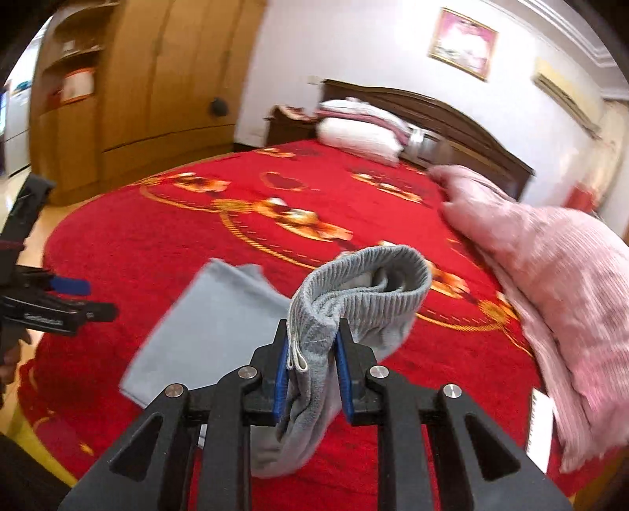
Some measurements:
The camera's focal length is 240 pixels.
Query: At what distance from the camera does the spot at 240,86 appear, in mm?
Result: Approximately 1962 mm.
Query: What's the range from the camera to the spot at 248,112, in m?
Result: It's 2.205 m away.
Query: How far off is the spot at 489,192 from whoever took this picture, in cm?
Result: Around 74.7 cm.
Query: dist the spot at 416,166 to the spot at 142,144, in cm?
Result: My estimate is 218.8 cm.
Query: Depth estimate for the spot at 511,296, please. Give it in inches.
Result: 17.1 in.
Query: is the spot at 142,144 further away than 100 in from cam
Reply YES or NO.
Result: NO
